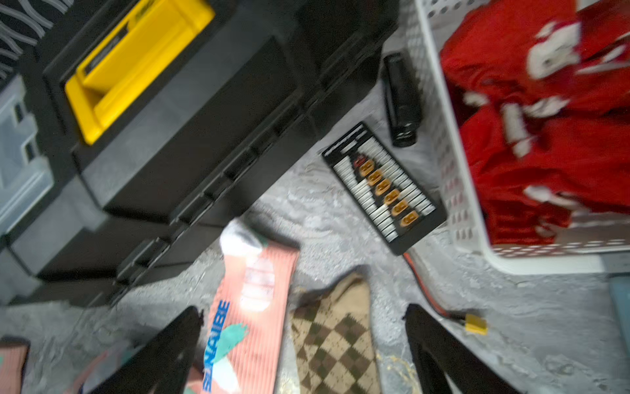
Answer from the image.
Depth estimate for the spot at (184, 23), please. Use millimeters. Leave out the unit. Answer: 154
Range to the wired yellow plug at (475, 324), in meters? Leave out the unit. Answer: 0.211
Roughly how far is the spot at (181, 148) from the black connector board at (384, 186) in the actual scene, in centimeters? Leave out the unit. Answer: 20.2
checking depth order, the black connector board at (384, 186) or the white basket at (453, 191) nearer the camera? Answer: white basket
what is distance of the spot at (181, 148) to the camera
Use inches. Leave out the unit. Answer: 6.5
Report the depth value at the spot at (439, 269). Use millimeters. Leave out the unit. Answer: 240
